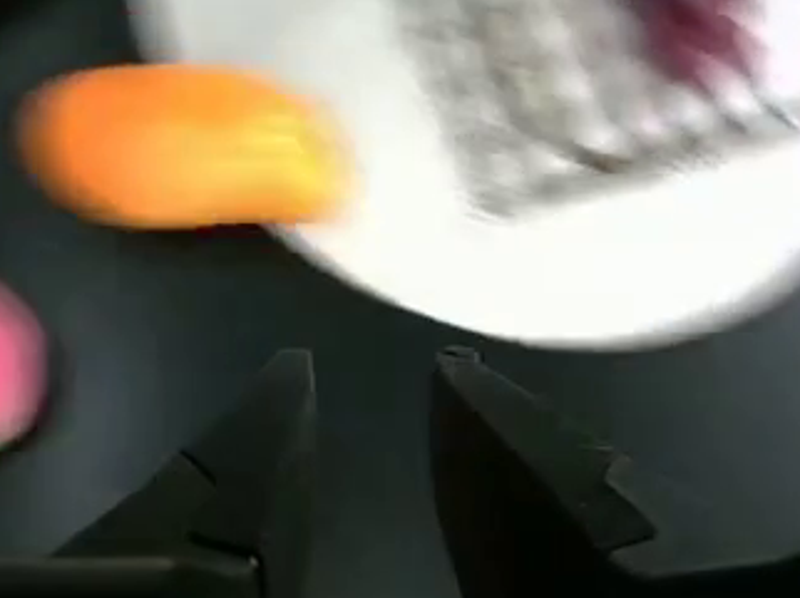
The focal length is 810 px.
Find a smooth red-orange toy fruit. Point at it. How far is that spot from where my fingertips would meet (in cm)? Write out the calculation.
Where the fingertips would meet: at (388, 397), depth ≈ 10.9 cm
Smooth red-orange toy fruit: at (170, 147), depth ≈ 29.2 cm
Ahead = object depth − fingertip depth = 29.2 − 10.9 = 18.3 cm
Right of the fingertips ≈ -6.1 cm
Down from the fingertips ≈ -5.9 cm
Straight-line distance = √(ahead² + right² + down²) = √(18.3² + (-6.1)² + (-5.9)²) = 20.2 cm
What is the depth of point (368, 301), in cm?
33.7
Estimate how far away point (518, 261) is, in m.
0.347
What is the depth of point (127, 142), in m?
0.294
